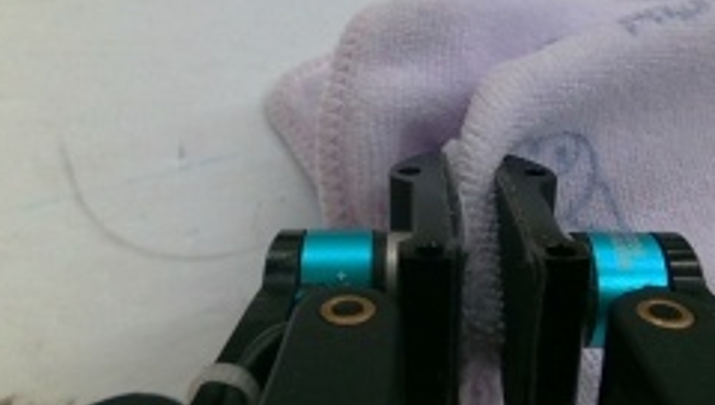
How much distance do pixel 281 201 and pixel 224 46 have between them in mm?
49

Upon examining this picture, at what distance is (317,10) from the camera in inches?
6.92

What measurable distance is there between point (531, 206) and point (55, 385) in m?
0.085

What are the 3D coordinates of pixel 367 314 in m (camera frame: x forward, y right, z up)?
(0.070, 0.001, -0.012)

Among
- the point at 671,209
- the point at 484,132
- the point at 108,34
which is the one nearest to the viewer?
the point at 484,132

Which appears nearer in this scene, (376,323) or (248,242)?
(376,323)

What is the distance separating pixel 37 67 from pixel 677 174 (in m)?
0.146

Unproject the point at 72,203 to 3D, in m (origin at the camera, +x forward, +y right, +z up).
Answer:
(0.134, -0.057, 0.000)

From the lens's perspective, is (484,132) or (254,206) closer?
(484,132)

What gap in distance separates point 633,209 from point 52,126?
0.411 feet

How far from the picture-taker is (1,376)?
11.4 cm

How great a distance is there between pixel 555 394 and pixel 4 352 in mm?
93

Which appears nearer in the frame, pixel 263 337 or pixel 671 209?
pixel 263 337

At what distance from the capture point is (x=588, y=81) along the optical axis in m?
0.121

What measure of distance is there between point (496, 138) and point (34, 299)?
8.8 centimetres

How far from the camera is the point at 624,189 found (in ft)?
0.424

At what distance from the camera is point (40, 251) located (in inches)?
5.04

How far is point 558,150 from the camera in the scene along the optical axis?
0.404ft

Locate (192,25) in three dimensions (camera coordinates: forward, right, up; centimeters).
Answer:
(16.7, -4.2, 4.5)

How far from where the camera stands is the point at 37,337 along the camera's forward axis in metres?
0.119

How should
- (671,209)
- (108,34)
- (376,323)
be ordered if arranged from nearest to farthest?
(376,323), (671,209), (108,34)

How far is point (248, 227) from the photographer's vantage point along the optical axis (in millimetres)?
136

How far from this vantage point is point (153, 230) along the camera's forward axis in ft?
0.435
